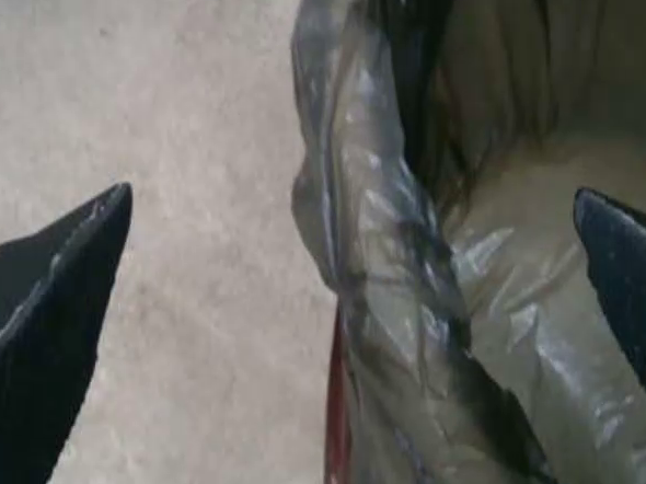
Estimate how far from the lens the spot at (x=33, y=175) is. Looking through the camera, the spot at (x=33, y=175) is about 39.1 centimeters away.
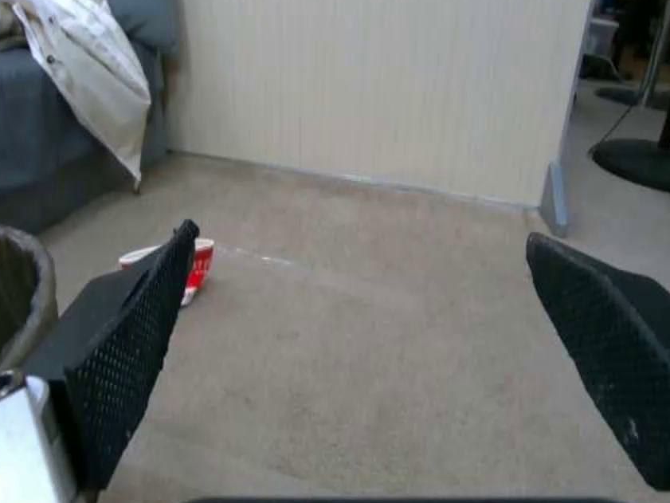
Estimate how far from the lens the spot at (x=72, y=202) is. Looking through the camera, the spot at (x=72, y=202) is about 92.9 centimeters away.
